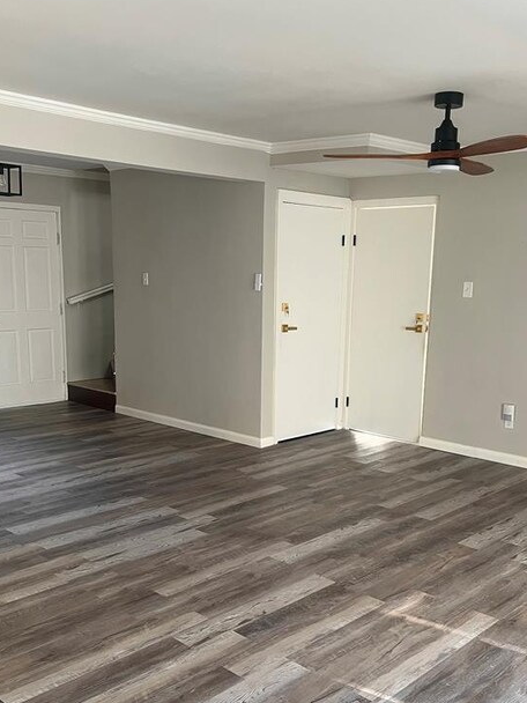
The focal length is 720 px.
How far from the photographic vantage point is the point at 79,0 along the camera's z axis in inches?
105

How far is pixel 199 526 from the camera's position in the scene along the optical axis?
413cm

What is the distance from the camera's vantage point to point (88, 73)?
361cm

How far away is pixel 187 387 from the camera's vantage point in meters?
6.45

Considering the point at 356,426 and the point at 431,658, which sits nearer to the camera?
the point at 431,658

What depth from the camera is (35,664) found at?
2694mm

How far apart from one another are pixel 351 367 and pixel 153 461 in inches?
80.2

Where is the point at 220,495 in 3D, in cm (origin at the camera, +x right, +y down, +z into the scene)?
(-28, 95, 469)

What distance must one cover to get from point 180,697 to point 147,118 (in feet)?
11.5

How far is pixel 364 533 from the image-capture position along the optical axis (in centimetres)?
403

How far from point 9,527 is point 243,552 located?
139 centimetres

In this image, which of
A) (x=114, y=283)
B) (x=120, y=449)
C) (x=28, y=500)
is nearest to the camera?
(x=28, y=500)

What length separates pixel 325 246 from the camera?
244 inches

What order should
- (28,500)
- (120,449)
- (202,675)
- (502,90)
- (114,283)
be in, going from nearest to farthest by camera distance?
(202,675) < (502,90) < (28,500) < (120,449) < (114,283)

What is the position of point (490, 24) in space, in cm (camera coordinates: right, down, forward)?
(84, -121, 274)

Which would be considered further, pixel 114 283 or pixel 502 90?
pixel 114 283

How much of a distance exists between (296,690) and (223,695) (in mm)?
262

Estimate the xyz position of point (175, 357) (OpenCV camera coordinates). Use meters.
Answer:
(-0.79, 0.06, 6.53)

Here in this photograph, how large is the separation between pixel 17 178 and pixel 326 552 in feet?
15.6

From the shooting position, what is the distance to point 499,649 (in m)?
2.80

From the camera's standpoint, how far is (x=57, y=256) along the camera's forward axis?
25.6ft

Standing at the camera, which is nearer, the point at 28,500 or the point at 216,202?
the point at 28,500

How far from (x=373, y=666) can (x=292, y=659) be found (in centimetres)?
31
